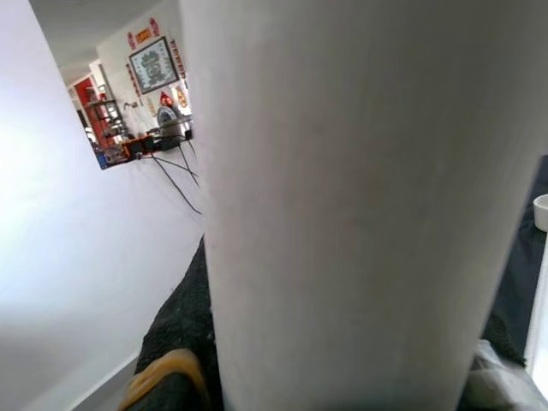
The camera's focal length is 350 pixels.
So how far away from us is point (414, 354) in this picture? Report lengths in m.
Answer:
0.055 metres
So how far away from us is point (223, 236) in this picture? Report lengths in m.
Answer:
0.055 metres
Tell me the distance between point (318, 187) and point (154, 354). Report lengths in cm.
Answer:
4.4 centimetres
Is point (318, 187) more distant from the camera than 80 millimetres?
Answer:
no
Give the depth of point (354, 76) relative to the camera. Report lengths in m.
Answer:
0.040 metres
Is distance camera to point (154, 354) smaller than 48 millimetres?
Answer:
no
